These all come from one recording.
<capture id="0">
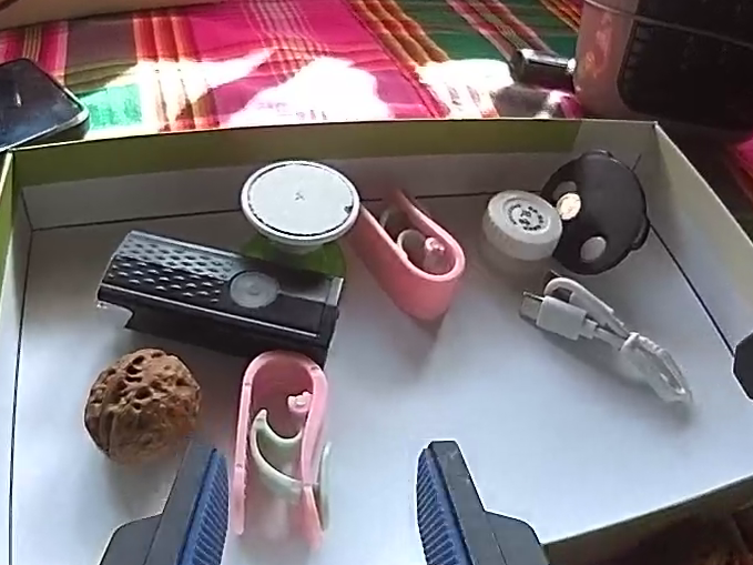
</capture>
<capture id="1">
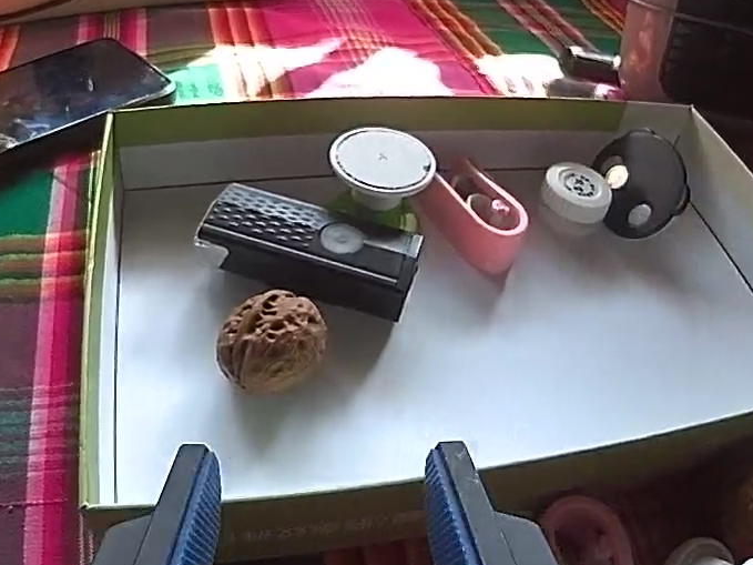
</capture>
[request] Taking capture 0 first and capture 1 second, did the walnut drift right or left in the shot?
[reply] Right
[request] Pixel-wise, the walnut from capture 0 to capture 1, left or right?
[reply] Right
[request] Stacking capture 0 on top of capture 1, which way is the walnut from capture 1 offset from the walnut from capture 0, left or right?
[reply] Right
